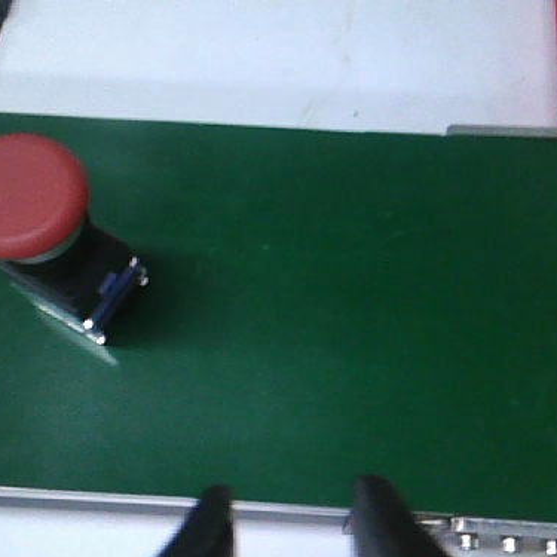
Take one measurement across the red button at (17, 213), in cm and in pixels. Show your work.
Real size ≈ 3.4 cm
Endpoints: (17, 134), (17, 259)
Size in the image = 259 − 134 = 125 px
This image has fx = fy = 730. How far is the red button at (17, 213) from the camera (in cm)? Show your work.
Distance = focal length × real size / size in the image = 730 × 3.4 / 125 = 19.9 cm
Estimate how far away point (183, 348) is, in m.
0.26
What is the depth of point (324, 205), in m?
0.27
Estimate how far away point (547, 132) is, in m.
0.28
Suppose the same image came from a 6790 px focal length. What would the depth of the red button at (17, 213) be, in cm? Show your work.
Distance = focal length × real size / size in the image = 6790 × 3.4 / 125 = 184.7 cm
